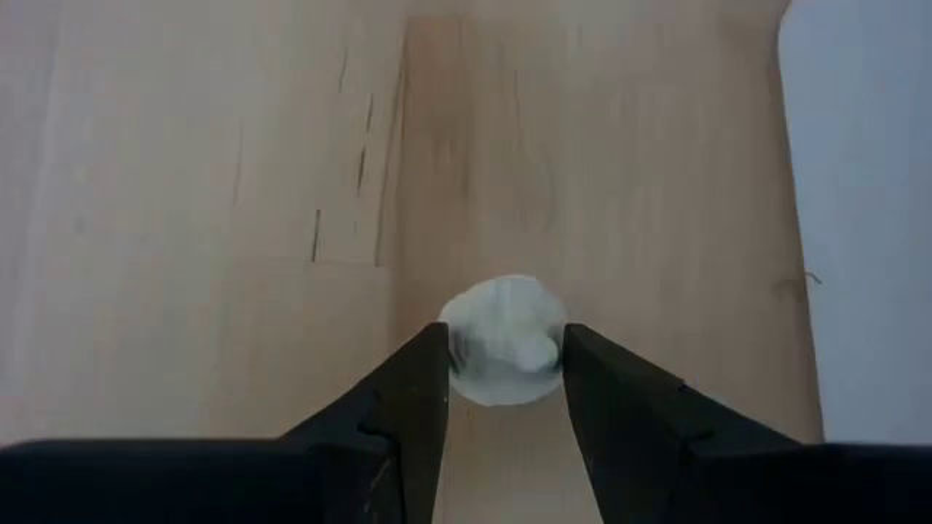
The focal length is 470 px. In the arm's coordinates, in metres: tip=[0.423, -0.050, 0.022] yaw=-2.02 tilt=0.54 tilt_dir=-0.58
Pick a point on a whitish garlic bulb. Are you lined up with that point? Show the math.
Whitish garlic bulb: pixel (503, 338)
Going straight down, the gripper lands at: (512, 348)
Gap right in the image ≈ -0.002 m
Gap up in the image ≈ 0.002 m
Image right, in the arm's axes = (cos(yaw), sin(yaw)) = (cos(-2.02), sin(-2.02)) = (-0.434, -0.901)
Image up, in the arm's axes = (-sin(yaw), cos(yaw)) = (0.901, -0.434)
Move = gap right * image right + gap up * image up = -0.002 * (-0.434, -0.901) + 0.002 * (0.901, -0.434) = (0.003, 0.001) m
Goal = tip + move = (0.423, -0.050) + (0.003, 0.001) = (0.426, -0.049) m
Length of the move = sqrt(0.003^2 + 0.001^2) = 0.003 m
Lined up (within 0.02 m)? 0.003 < 0.02, so yes
